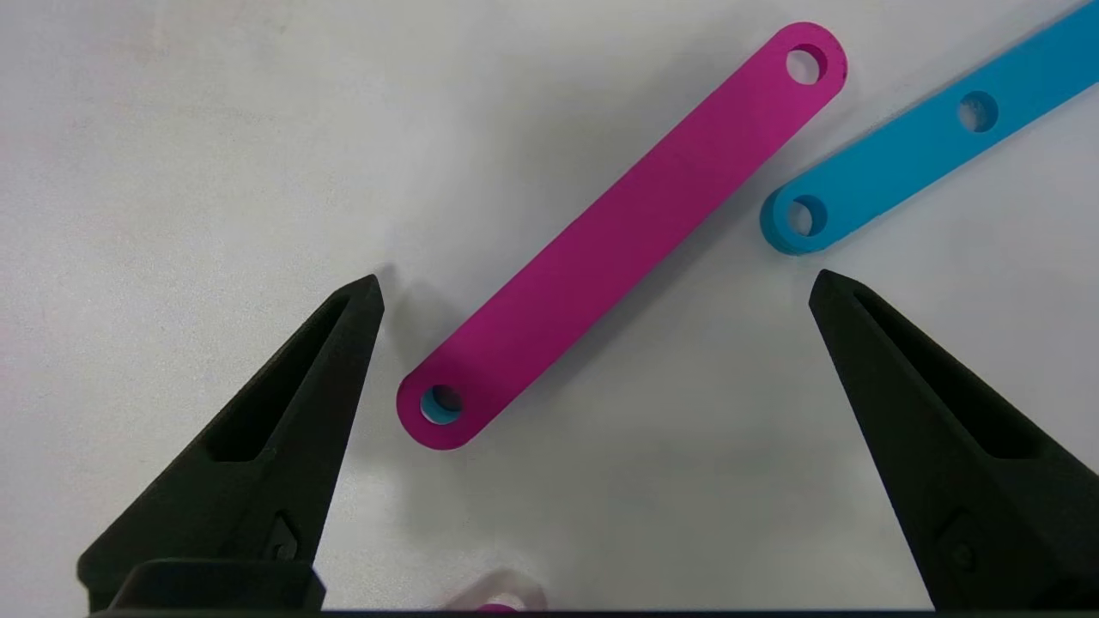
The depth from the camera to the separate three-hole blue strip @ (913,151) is 5 inches.
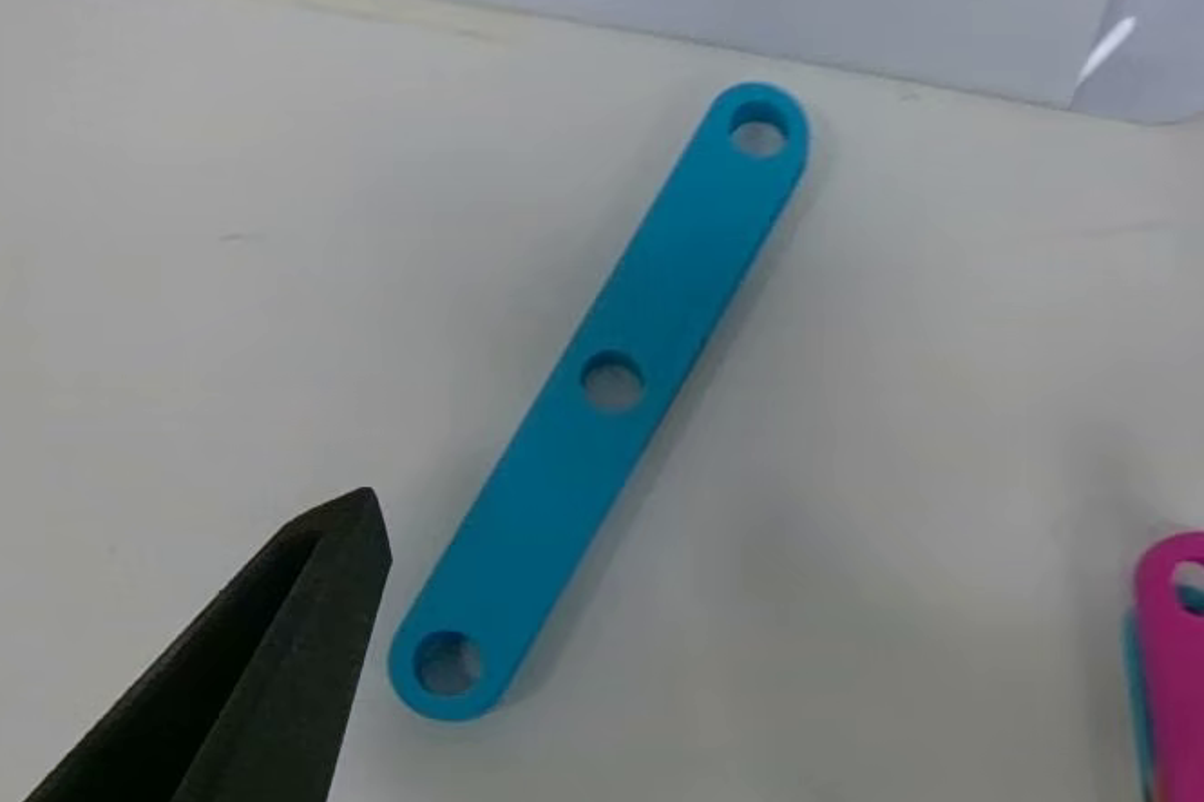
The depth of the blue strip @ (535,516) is 7 inches.
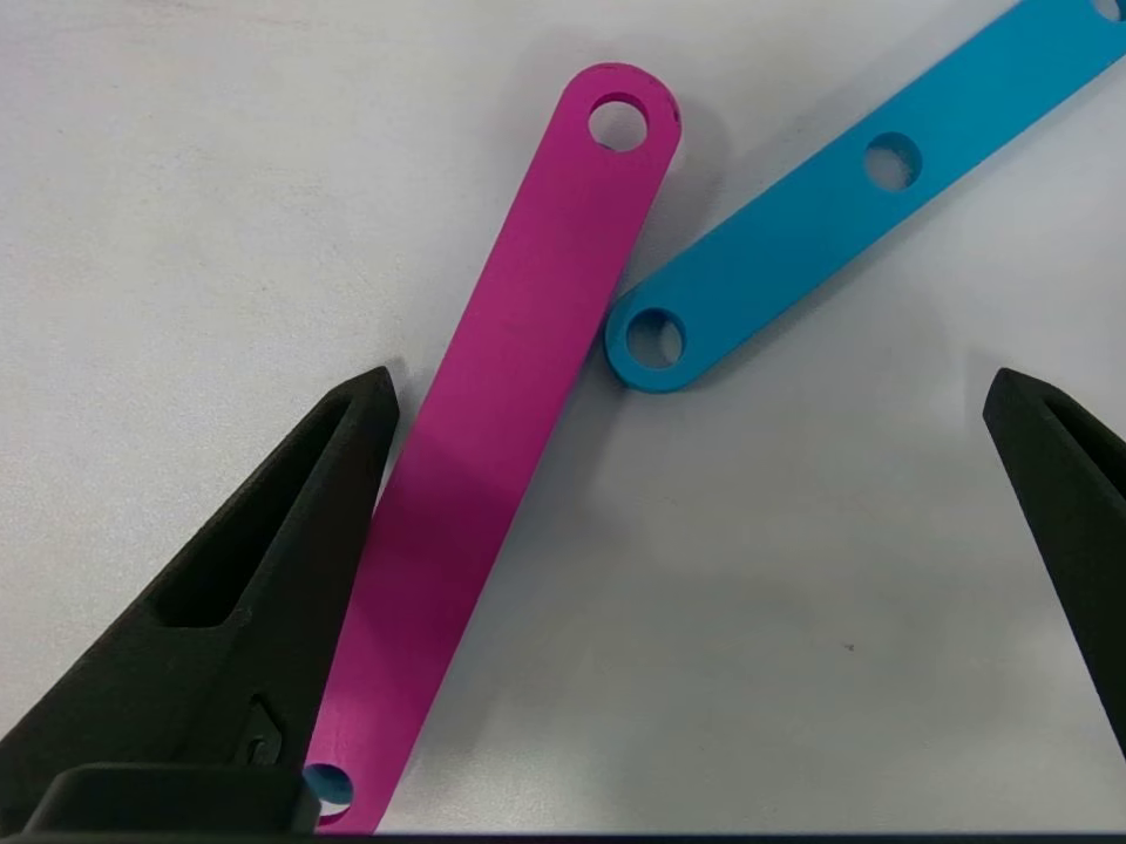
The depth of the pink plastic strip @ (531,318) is 5 inches.
